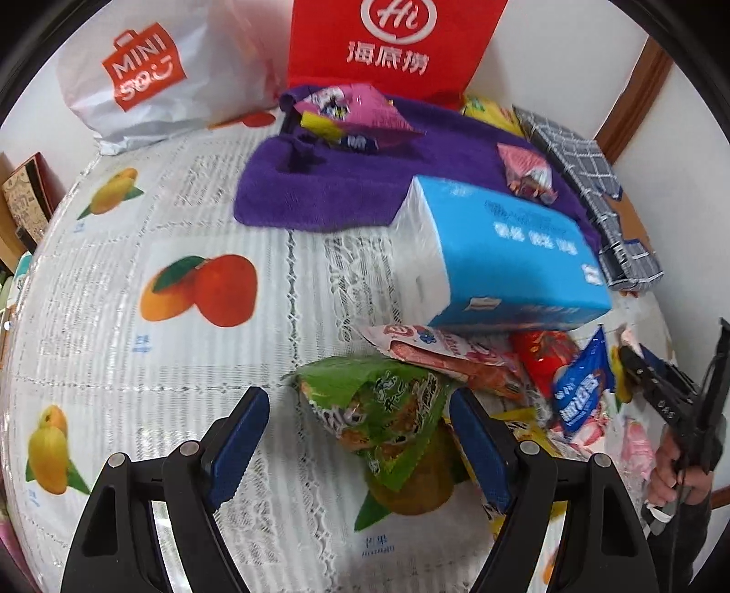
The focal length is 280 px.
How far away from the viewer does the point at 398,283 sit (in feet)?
0.587

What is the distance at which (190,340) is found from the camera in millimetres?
139

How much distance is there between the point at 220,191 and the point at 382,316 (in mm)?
165

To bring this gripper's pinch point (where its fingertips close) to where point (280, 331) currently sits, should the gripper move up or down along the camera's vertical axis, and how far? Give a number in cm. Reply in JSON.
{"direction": "up", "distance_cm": 2.7}

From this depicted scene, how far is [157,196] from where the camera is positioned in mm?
179

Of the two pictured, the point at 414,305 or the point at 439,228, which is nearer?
the point at 439,228

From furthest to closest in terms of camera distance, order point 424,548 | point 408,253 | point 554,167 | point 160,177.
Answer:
point 554,167, point 160,177, point 408,253, point 424,548

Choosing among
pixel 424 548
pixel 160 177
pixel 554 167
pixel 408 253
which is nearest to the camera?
pixel 424 548

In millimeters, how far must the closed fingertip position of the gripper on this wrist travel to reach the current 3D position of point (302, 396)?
31

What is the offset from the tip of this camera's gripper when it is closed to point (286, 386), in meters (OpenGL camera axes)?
(-0.038, -0.001, -0.009)

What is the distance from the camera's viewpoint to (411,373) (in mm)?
107

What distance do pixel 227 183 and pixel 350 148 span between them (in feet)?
0.375

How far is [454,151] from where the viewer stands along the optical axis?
0.908 ft

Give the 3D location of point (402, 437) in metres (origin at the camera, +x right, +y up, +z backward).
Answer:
(0.019, -0.054, -0.118)

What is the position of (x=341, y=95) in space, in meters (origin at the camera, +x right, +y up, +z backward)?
(-0.016, 0.187, -0.183)

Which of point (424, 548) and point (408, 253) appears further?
point (408, 253)

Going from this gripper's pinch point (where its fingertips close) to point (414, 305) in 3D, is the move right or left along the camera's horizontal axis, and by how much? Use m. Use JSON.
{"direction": "right", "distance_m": 0.031}

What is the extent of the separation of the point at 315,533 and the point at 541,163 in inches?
14.19

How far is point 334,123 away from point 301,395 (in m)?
0.209

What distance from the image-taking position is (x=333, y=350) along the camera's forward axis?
153mm

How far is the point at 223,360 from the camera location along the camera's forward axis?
0.455 feet

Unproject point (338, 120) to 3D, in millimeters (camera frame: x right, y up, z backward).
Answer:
(-18, 164, -192)

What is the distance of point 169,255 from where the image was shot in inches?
6.25

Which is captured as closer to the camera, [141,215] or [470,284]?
[470,284]

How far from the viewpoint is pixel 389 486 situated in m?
0.120

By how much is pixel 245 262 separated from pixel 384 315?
0.095 metres

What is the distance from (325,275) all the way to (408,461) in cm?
11.8
